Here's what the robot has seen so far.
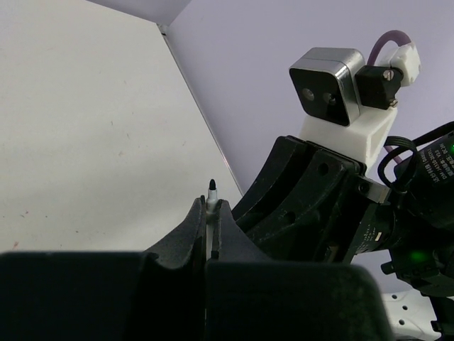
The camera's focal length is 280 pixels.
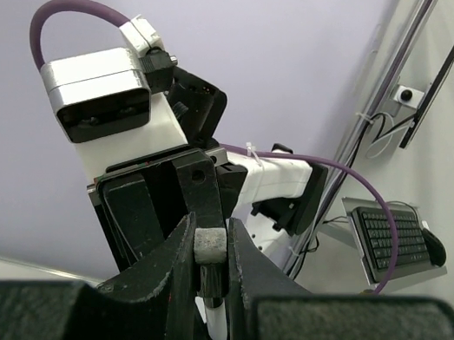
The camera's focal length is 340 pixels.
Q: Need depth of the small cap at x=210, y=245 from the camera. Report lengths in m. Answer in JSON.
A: {"result_m": 0.120}
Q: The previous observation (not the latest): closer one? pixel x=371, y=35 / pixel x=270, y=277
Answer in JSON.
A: {"result": "pixel x=270, y=277"}
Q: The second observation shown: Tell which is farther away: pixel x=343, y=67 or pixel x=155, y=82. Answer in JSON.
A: {"result": "pixel x=343, y=67"}
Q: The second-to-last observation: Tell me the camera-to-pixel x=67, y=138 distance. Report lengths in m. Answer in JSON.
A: {"result_m": 0.441}
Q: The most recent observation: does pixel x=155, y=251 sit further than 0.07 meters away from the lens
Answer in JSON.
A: {"result": true}
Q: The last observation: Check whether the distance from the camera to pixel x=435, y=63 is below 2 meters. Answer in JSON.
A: {"result": true}
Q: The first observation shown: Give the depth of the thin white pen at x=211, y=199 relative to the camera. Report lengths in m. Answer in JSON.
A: {"result_m": 0.140}
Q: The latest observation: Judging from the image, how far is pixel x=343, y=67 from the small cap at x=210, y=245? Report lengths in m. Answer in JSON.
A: {"result_m": 0.732}
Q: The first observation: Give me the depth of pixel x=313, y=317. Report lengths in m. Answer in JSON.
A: {"result_m": 0.031}
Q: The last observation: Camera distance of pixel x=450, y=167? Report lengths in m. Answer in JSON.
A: {"result_m": 0.961}
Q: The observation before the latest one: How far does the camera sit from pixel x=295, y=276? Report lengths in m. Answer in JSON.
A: {"result_m": 0.034}
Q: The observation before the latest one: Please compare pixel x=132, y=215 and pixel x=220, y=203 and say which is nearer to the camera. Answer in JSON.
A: {"result": "pixel x=220, y=203"}
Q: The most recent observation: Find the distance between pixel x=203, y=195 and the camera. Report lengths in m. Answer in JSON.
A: {"result_m": 0.181}
